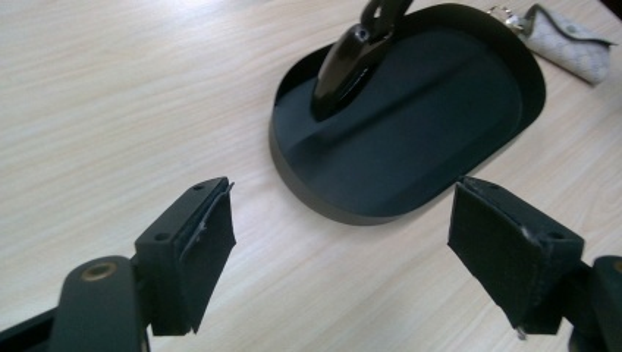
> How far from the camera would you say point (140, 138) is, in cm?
The camera is 23.5 cm from point (140, 138).
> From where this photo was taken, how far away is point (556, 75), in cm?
I'd say 37.2 cm.
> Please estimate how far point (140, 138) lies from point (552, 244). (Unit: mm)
Roughly 248 mm.
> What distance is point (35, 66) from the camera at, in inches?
The depth is 9.4 in.
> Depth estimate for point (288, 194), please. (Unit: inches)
Looks like 9.6 in.
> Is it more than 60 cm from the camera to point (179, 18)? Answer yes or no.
No.
